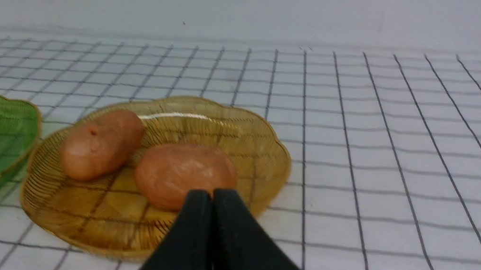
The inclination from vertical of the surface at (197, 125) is 28°.
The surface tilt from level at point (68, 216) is 18°.
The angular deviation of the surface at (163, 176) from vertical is 42°.
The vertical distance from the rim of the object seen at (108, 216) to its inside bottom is 3.7 cm.
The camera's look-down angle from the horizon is 32°.
